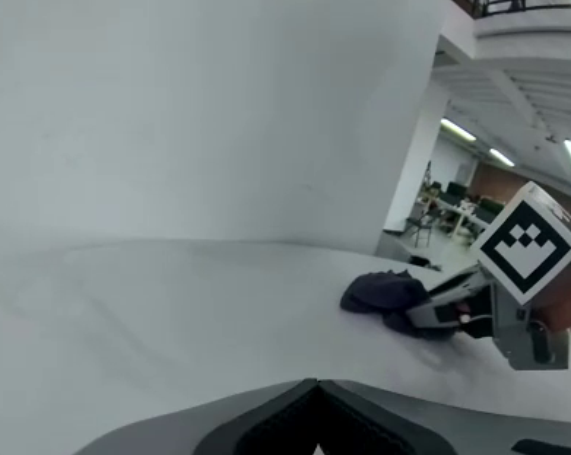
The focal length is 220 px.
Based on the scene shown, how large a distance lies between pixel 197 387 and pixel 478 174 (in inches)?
249.48

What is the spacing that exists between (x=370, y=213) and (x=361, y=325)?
0.24 meters

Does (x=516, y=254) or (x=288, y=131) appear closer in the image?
(x=516, y=254)

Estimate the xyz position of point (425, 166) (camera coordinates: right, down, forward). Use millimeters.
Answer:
(2372, -1150, 3435)

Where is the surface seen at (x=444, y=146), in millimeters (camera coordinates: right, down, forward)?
(3212, -1848, 3946)

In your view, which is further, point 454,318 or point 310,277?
point 310,277

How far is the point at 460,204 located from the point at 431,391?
5363 millimetres

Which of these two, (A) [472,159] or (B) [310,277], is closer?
(B) [310,277]

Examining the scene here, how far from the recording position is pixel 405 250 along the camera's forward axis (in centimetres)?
253.7

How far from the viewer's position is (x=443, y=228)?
14.168 ft

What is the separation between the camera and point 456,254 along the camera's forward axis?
11.411 ft

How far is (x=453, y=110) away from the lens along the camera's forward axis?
3525 mm

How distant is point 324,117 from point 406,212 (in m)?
3.99

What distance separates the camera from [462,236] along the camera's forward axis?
4015mm

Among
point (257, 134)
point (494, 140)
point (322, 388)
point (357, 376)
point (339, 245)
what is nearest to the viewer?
point (322, 388)

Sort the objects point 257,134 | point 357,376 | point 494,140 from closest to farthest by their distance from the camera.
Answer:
point 357,376, point 257,134, point 494,140

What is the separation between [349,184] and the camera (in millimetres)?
377

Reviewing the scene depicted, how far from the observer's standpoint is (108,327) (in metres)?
0.18

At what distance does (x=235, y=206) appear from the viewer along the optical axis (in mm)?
352

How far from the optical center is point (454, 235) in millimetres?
4048

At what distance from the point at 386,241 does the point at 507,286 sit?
2847 millimetres

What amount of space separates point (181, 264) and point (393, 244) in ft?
9.32

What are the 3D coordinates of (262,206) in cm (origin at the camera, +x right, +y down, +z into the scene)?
(-3.7, -3.4, 36.1)
